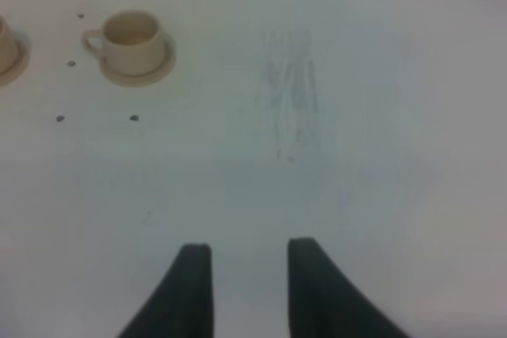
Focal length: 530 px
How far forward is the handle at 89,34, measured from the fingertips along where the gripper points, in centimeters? 41.0 cm
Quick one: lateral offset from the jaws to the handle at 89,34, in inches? left 5.2 in
